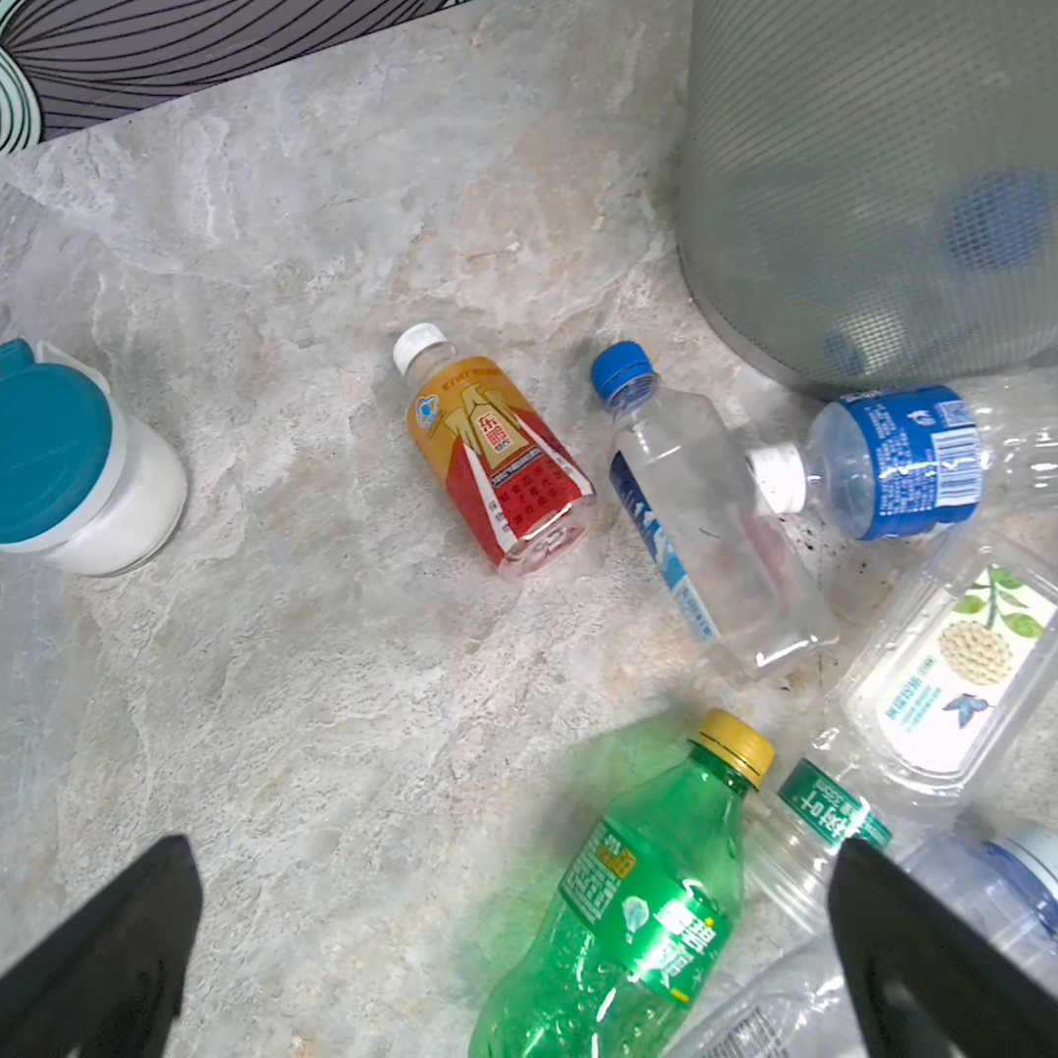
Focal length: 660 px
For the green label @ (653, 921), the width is 3 centimetres.
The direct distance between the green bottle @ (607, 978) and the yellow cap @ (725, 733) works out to 9 centimetres.
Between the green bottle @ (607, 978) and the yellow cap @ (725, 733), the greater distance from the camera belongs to the yellow cap.
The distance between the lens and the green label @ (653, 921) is 23 centimetres.
